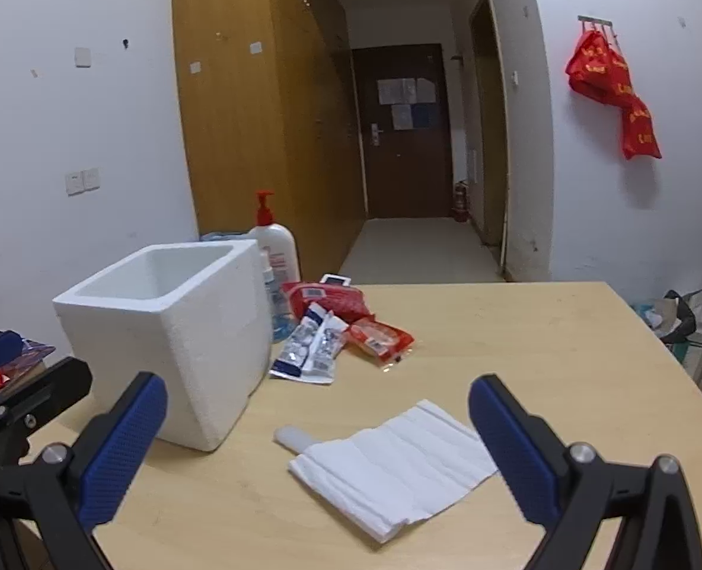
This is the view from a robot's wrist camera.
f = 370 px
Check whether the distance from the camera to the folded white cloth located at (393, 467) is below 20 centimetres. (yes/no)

No

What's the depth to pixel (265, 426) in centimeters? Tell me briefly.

Somewhere near 35.0 centimetres.

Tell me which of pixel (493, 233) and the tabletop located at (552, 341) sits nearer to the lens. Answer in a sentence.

The tabletop located at (552, 341) is in front.

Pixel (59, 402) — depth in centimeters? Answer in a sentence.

It's roughly 10.2 centimetres from the lens.

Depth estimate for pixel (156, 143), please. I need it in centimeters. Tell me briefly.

Roughly 149.8 centimetres from the viewpoint.

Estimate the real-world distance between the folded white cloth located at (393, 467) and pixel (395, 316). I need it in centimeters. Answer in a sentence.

I'd say 29.1 centimetres.

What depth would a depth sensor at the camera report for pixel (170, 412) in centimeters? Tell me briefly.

29.4 centimetres.

